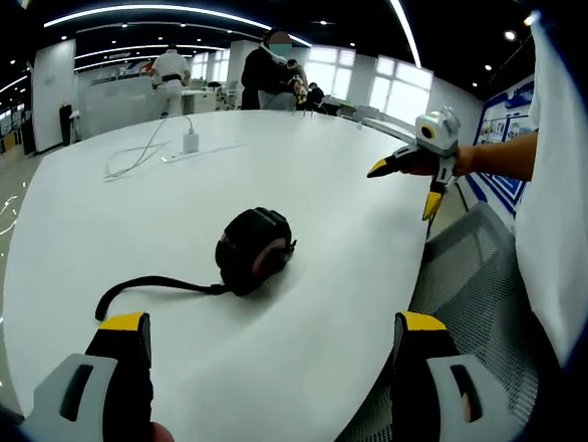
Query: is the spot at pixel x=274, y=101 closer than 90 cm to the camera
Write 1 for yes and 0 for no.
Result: 0
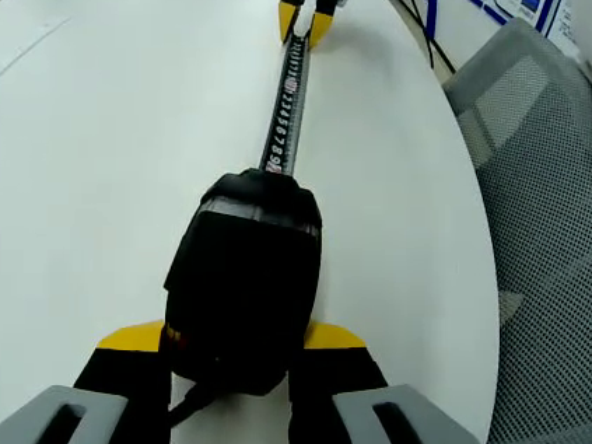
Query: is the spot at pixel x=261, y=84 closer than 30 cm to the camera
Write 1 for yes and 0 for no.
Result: 1
